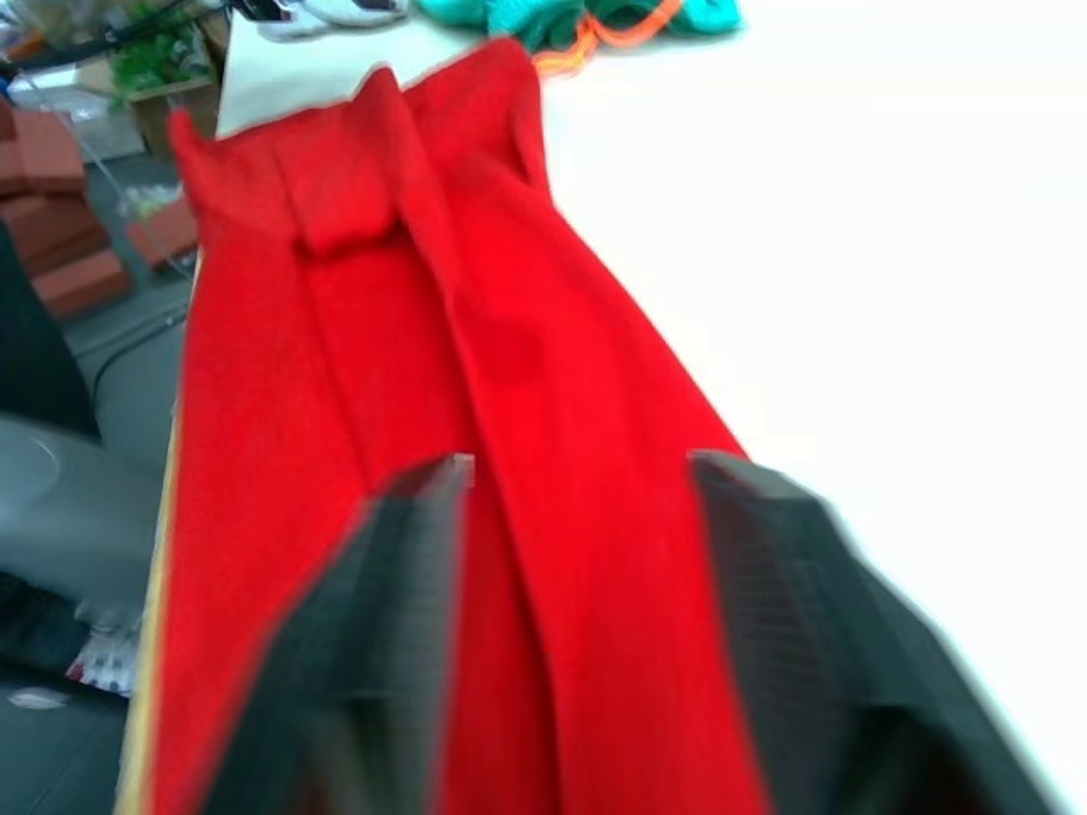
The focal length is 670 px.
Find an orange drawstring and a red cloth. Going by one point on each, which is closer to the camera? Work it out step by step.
Orange drawstring: pixel (568, 60), depth ~ 41.9 cm
Red cloth: pixel (401, 309), depth ~ 25.8 cm
Compare the depths: 25.8 < 41.9
Closer to the camera: red cloth
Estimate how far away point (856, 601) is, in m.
0.064
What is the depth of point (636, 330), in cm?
23.4
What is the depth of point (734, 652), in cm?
8.1
